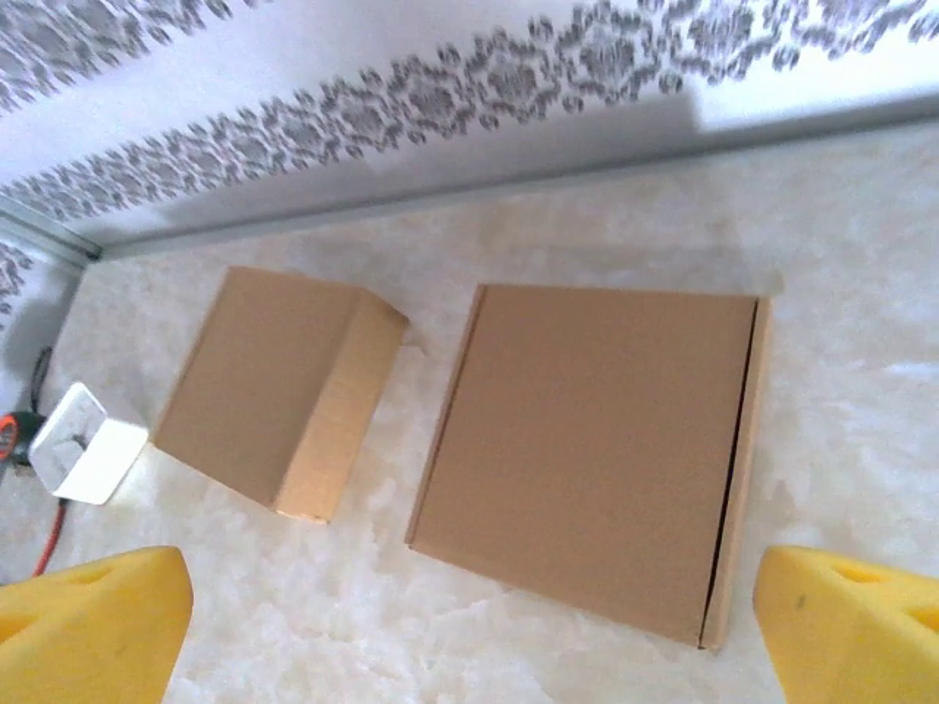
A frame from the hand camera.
* **the brown cardboard box at (589, 473) horizontal side vs hand:** Right.
* **gripper advance to level with the brown cardboard box at (589, 473):** 14.9 centimetres.
